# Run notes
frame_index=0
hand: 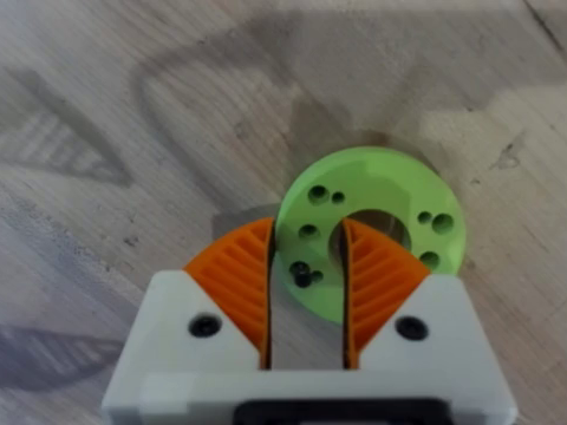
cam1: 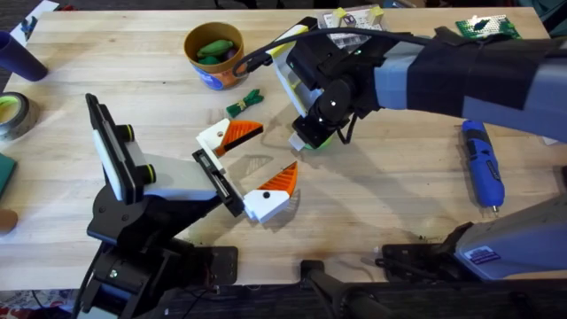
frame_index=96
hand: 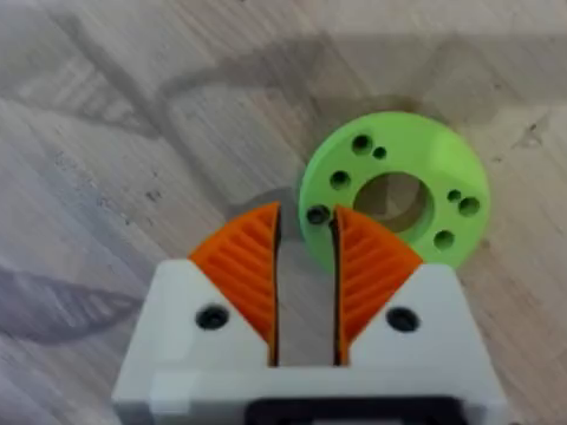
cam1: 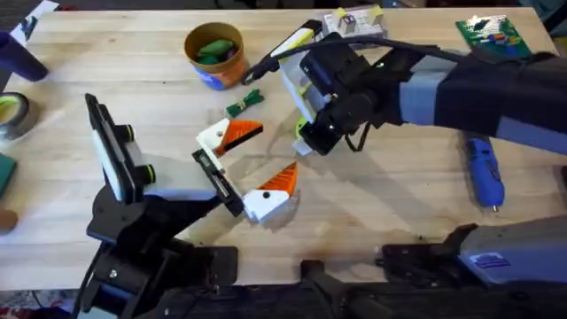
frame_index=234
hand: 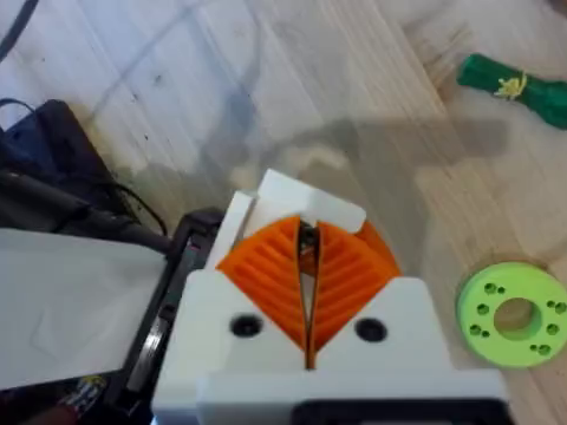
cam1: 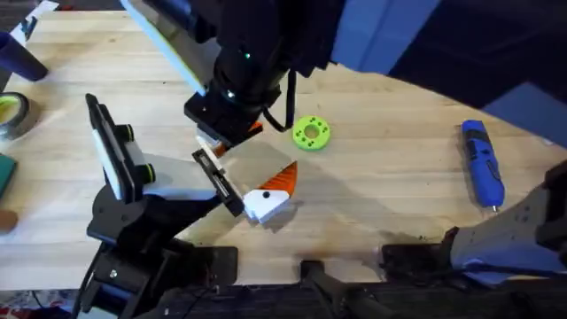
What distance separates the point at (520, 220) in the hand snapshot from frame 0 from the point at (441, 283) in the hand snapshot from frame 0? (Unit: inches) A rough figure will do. around 3 in
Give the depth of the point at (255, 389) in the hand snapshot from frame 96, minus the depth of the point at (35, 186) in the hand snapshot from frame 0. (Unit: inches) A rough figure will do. -4 in
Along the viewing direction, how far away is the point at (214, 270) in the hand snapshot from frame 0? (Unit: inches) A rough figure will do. around 6 in
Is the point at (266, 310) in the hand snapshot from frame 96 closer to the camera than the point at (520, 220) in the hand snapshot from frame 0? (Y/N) Y
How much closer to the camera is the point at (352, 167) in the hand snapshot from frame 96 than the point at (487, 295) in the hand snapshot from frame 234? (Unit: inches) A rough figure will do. 7 in
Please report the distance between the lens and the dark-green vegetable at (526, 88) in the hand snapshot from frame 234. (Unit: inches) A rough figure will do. around 13 in
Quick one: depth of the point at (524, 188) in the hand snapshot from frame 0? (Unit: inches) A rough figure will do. around 8 in
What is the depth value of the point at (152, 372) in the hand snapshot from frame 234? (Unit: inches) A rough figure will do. around 8 in
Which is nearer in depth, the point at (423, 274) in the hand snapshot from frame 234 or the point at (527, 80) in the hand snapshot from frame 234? the point at (527, 80) in the hand snapshot from frame 234
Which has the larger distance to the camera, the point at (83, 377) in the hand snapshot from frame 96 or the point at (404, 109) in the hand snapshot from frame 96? the point at (83, 377) in the hand snapshot from frame 96
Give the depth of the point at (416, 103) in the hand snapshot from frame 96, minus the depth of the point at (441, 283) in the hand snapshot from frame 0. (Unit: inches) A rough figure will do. 2 in
